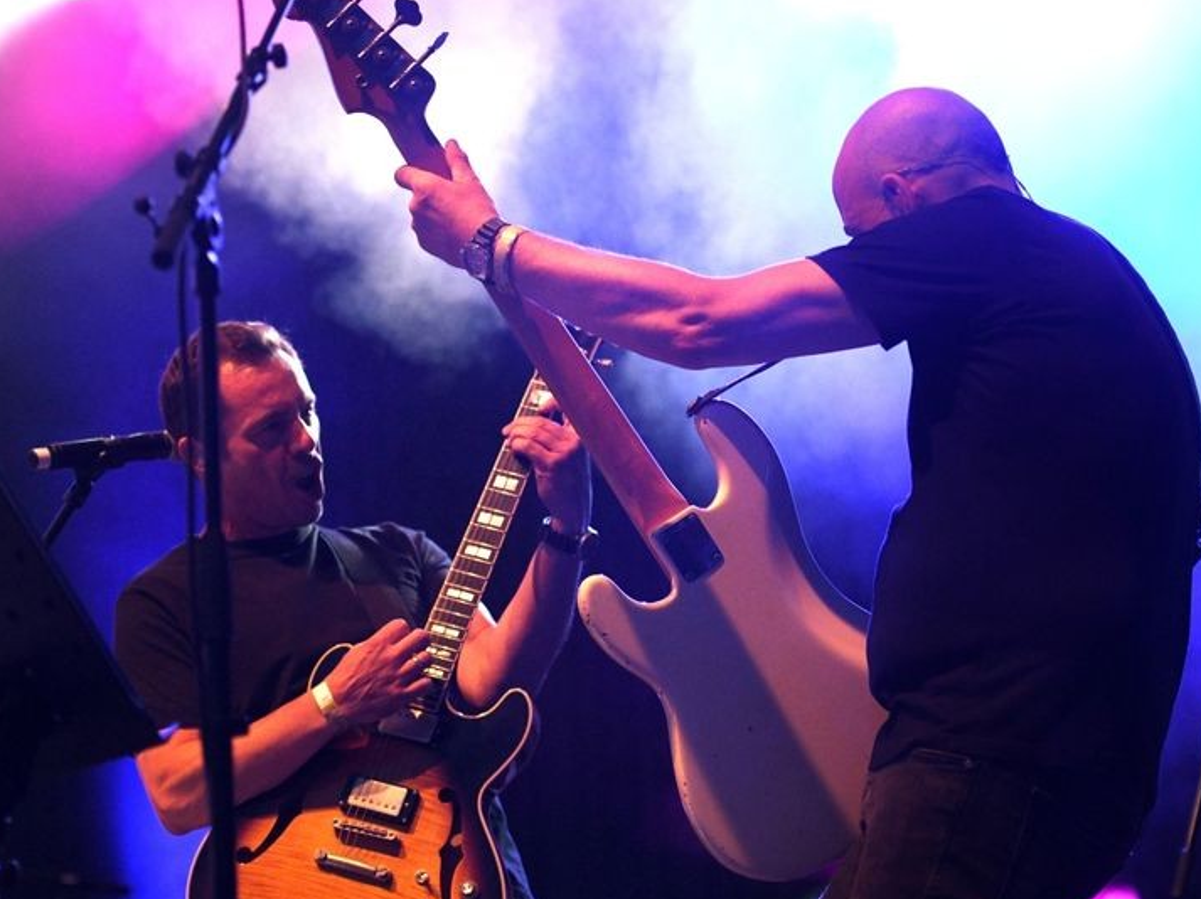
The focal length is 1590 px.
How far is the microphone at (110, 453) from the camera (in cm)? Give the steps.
Edges: (30, 461), (174, 444)
Real span across the view ≈ 31.2 cm
Apparent span = sqrt((174 - 30)^2 + (461 - 444)^2) = 145 px
Depth = focal length * real span / apparent span = 1590 * 31.2 / 145 = 342.1 cm
